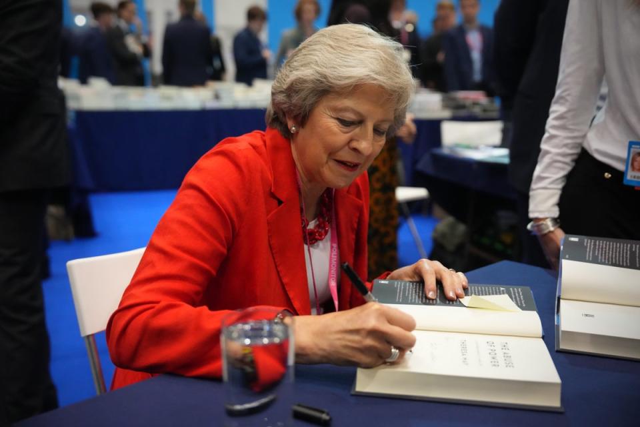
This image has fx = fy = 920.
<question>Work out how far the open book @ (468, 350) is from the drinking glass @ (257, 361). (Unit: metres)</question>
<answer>0.29 m</answer>
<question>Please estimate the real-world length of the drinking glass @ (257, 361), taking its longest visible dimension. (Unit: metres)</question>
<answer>0.11 m</answer>
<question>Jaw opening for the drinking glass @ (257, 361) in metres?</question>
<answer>0.07 m</answer>
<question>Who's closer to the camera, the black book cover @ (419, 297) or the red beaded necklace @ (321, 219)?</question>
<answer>the black book cover</answer>
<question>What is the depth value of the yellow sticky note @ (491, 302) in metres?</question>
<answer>1.20 m</answer>
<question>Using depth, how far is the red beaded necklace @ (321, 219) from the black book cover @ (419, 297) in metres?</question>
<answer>0.28 m</answer>
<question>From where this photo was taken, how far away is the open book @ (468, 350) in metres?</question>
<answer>1.09 m</answer>
